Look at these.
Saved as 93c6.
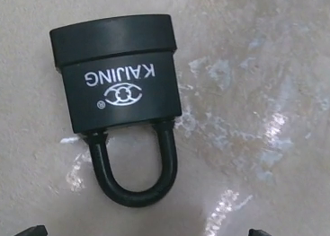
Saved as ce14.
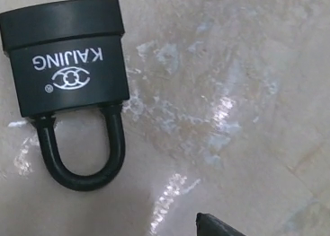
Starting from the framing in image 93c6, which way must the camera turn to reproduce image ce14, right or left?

right

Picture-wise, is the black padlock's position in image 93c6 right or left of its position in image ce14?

right

